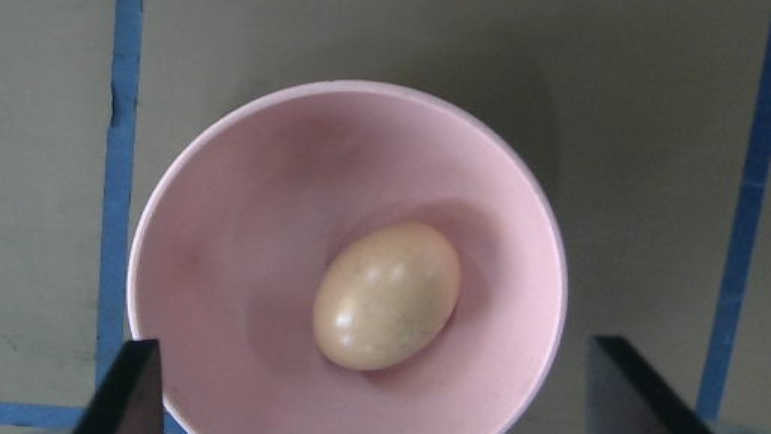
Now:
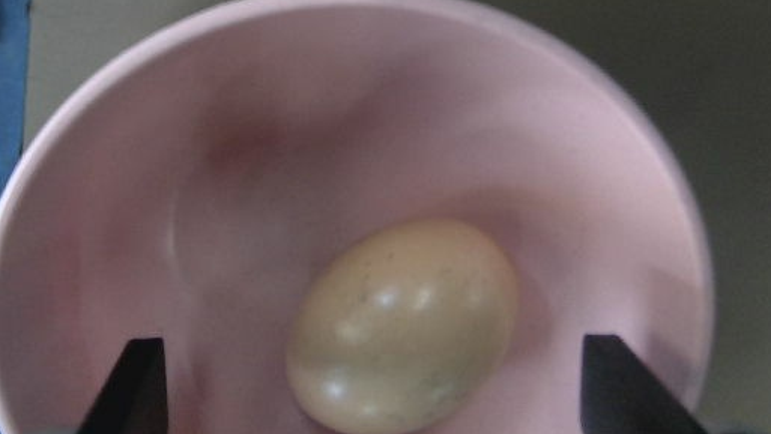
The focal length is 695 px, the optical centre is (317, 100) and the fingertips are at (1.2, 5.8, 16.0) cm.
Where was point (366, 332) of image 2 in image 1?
[361, 298]
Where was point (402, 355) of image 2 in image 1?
[384, 311]
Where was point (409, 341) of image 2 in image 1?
[389, 301]
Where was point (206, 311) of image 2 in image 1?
[258, 295]
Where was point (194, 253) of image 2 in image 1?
[248, 258]
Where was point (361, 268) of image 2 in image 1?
[356, 257]
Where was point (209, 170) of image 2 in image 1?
[255, 203]
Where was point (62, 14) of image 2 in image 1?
[157, 106]
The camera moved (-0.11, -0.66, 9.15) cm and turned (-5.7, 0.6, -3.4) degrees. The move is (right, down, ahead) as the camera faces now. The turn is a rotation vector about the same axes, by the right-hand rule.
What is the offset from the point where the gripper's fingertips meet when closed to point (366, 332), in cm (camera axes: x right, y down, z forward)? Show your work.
In image 1: (361, 298)
Lens distortion: small
With the camera's turn undone = (361, 298) rotated by (5.7, -0.6, 3.4) degrees = (343, 227)
Shift in y = 227 - 332 = -105 px
Pixels from centre = 227 - 100 = 127 px
Depth = (focal length × move down - pixels from centre × move ahead) / shift = (695 × (-0.66) - 127 × 9.15) / (-105) = (-458.7 - 1162.05) / (-105) = -1620.75 / (-105) = 15.4 cm
Right of the camera = (x - centre x) × depth / focal length = (366 - 317) × 15.4 / 695 = 1.1 cm
Down from the camera = (y - centre y) × depth / focal length = (332 - 100) × 15.4 / 695 = 5.1 cm
From the fingertips = (right, down, depth) - fingertips = (1.1, 5.1, 15.4) - (1.2, 5.8, 16.0) = (-0.1, -0.7, -0.6) cm
Would the fingertips close on that exact spot? yes
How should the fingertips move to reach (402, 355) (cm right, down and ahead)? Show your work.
In image 1: (384, 311)
Lens distortion: small
With the camera's turn undone = (384, 311) rotated by (5.7, -0.6, 3.4) degrees = (365, 241)
Shift in y = 241 - 355 = -114 px
Pixels from centre = 241 - 100 = 141 px
Depth = (focal length × move down - pixels from centre × move ahead) / shift = (695 × (-0.66) - 141 × 9.15) / (-114) = (-458.7 - 1290.15) / (-114) = -1748.85 / (-114) = 15.3 cm
Right of the camera = (x - centre x) × depth / focal length = (402 - 317) × 15.3 / 695 = 1.9 cm
Down from the camera = (y - centre y) × depth / focal length = (355 - 100) × 15.3 / 695 = 5.6 cm
From the fingertips = (right, down, depth) - fingertips = (1.9, 5.6, 15.3) - (1.2, 5.8, 16.0) = (0.7, -0.2, -0.7) cm
Would the fingertips close on that exact spot? yes
